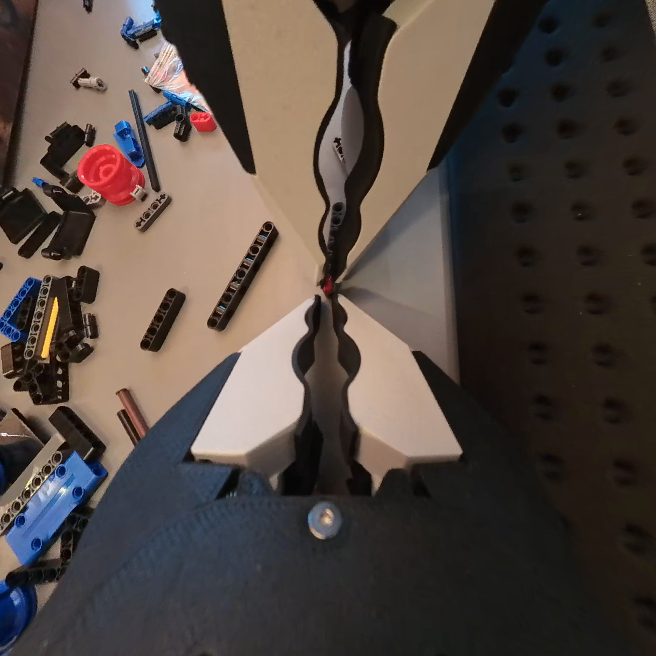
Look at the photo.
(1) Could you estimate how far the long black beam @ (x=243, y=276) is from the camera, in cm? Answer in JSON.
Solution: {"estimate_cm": 16.4}
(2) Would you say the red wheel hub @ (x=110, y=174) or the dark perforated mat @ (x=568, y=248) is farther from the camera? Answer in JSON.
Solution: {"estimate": "red wheel hub"}
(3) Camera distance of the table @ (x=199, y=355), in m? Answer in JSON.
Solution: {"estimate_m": 0.161}
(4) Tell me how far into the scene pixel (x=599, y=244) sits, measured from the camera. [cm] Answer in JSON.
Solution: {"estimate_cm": 11.9}
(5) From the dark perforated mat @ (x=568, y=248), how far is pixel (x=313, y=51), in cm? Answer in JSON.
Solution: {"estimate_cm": 12.6}
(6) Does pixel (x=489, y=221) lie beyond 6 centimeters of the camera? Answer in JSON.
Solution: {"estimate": true}
